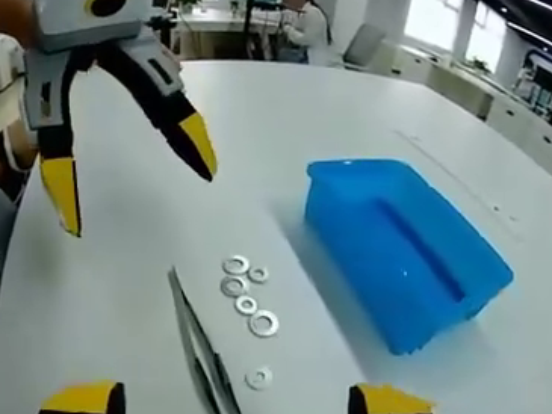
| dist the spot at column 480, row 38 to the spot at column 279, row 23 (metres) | 4.7 |
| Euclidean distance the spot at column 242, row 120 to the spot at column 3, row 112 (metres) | 3.2 |
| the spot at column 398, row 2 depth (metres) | 3.6 |
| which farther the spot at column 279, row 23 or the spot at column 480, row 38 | spot at column 480, row 38 |
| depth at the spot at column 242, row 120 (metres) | 0.5 |
